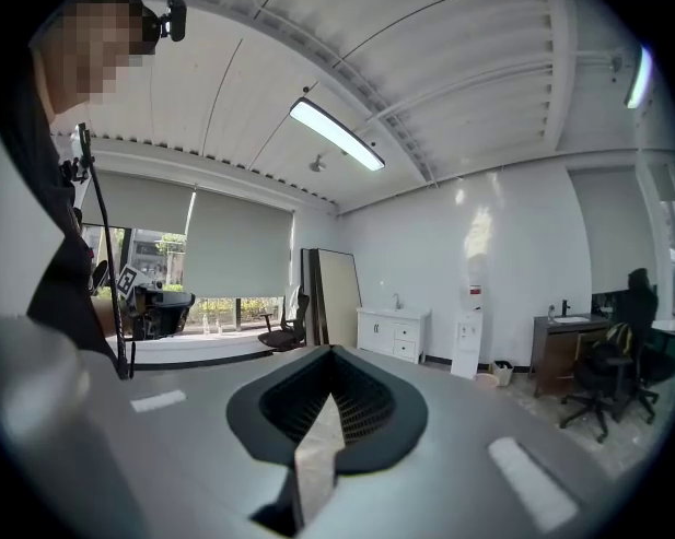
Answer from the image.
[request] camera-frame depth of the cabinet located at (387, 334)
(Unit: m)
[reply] 2.19 m
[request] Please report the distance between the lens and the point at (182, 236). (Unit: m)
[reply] 1.71 m
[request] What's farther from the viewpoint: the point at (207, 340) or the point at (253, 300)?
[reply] The point at (253, 300)
